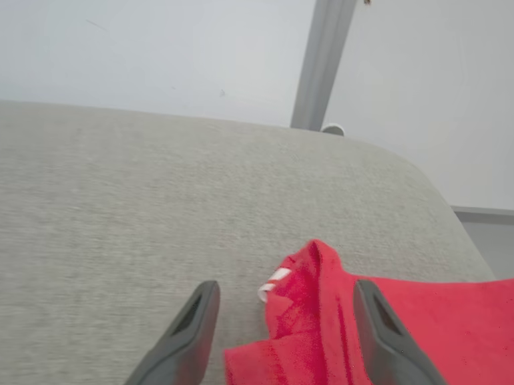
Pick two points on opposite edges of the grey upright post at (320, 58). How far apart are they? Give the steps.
Actual size ≈ 5.0 cm
Endpoints: (304, 55), (339, 63)
Size in pixels = √((339 - 304)² + (63 - 55)²) = 36 px
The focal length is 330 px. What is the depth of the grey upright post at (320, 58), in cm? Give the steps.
Depth = focal length · actual size / size in pixels = 330 · 5.0 / 36 = 45.8 cm
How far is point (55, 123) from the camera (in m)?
0.26
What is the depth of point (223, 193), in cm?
23.9
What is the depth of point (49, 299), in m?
0.16
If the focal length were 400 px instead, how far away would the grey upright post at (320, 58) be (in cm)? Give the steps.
Depth = focal length · actual size / size in pixels = 400 · 5.0 / 36 = 55.6 cm
